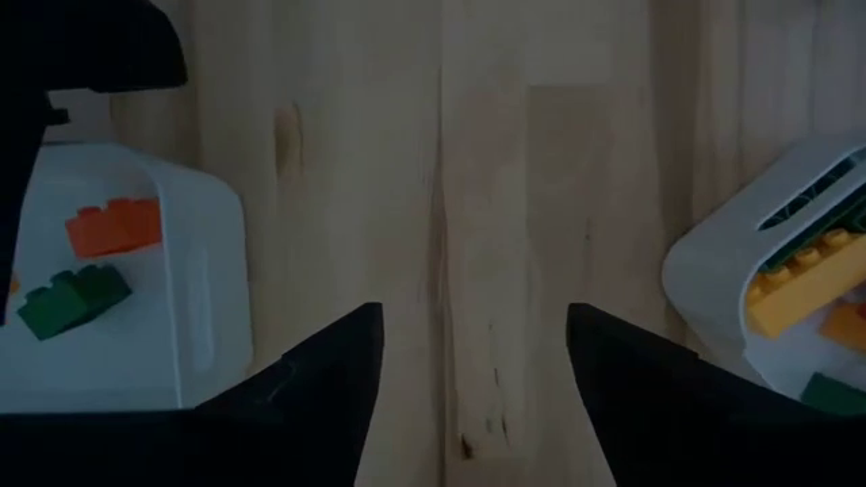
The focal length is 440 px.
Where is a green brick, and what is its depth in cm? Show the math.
Pixel: (75, 300)
Edges: (59, 272), (85, 323)
Size in pixels = sqrt((85 - 59)^2 + (323 - 272)^2) = 57 px
Actual size: about 2.8 cm
Distance from the camera = focal length * actual size / size in pixels = 440 * 2.8 / 57 = 21.6 cm
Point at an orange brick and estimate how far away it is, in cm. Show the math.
Pixel: (117, 226)
Edges: (110, 201), (119, 253)
Size in pixels = sqrt((119 - 110)^2 + (253 - 201)^2) = 53 px
Actual size: about 2.7 cm
Distance from the camera = focal length * actual size / size in pixels = 440 * 2.7 / 53 = 22.4 cm
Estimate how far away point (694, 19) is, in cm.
23.2
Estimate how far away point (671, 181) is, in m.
0.241
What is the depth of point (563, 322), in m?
0.249
